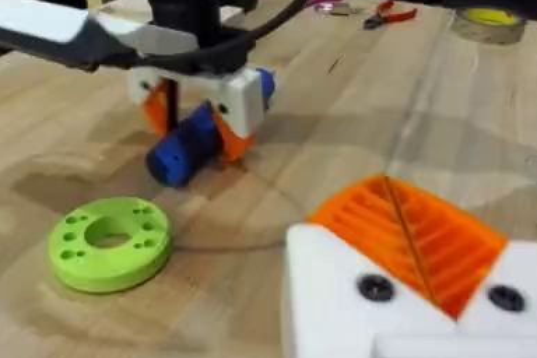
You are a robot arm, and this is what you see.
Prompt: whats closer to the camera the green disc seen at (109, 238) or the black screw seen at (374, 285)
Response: the black screw

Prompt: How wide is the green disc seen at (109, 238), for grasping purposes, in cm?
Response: about 8.3 centimeters

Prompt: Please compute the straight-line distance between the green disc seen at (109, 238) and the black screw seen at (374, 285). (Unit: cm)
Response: about 32.3 centimeters

